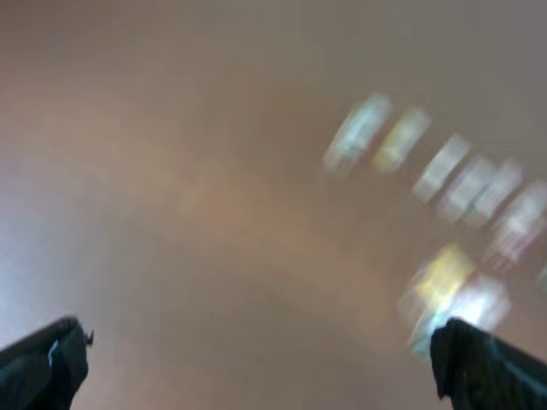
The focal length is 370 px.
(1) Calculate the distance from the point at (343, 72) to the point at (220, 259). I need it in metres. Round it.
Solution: 0.43 metres or so.
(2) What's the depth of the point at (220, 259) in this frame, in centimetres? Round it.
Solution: Its depth is about 27 centimetres.
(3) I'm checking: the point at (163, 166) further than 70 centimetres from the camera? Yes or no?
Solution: No.
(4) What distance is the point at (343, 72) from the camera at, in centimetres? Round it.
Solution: That's 59 centimetres.
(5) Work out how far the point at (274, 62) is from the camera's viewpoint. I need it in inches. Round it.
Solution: It's roughly 21 inches from the lens.
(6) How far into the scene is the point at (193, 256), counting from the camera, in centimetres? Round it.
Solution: The point at (193, 256) sits about 26 centimetres away.
